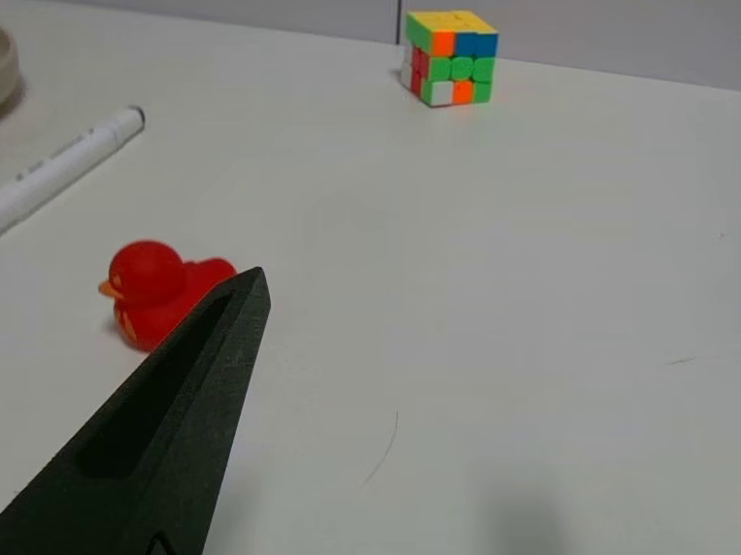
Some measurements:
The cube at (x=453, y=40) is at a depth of 47.3cm.
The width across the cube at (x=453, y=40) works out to 7.2cm.
